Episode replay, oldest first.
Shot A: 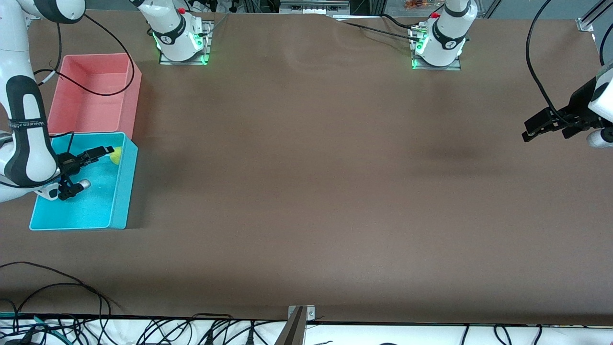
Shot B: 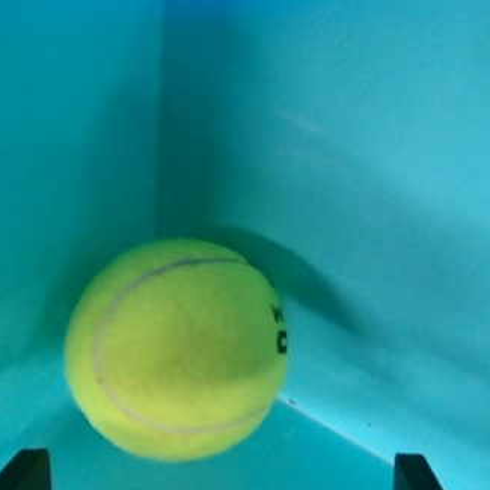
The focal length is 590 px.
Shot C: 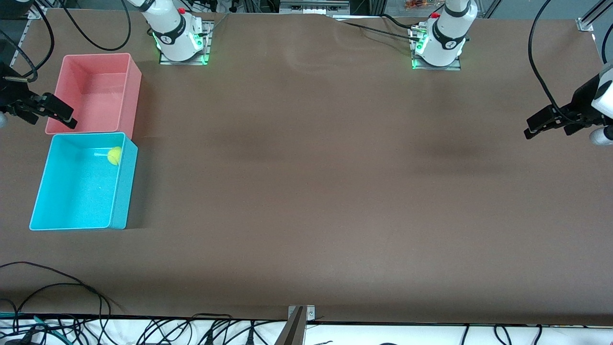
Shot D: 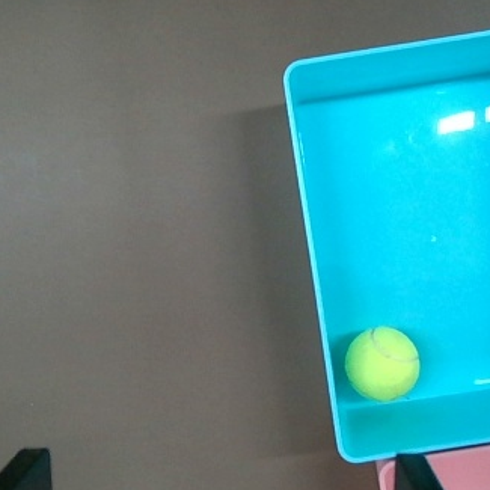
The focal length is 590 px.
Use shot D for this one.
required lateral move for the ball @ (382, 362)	Right.
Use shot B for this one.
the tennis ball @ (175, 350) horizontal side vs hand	Left.
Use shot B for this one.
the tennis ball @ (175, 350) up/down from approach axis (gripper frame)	3.5 cm up.
